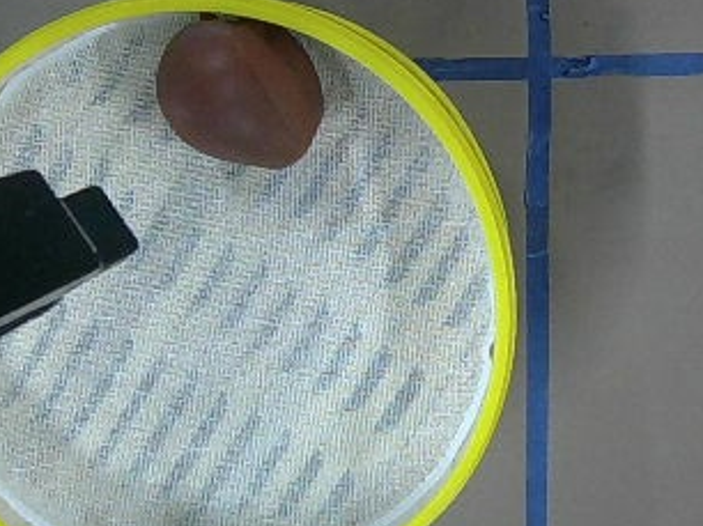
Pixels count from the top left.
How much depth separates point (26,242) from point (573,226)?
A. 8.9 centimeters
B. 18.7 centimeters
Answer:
B. 18.7 centimeters
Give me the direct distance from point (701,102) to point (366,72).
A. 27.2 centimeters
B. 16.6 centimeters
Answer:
B. 16.6 centimeters
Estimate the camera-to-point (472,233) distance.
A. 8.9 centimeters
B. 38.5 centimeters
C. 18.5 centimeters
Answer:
B. 38.5 centimeters
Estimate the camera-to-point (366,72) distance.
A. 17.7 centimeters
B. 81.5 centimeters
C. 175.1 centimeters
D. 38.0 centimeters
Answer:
D. 38.0 centimeters
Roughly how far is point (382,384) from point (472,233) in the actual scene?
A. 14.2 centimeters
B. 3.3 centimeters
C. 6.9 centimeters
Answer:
C. 6.9 centimeters
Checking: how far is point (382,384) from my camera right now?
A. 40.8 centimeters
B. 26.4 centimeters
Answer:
A. 40.8 centimeters
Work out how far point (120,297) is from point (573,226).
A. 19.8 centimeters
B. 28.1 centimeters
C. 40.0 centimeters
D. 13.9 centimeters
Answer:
A. 19.8 centimeters
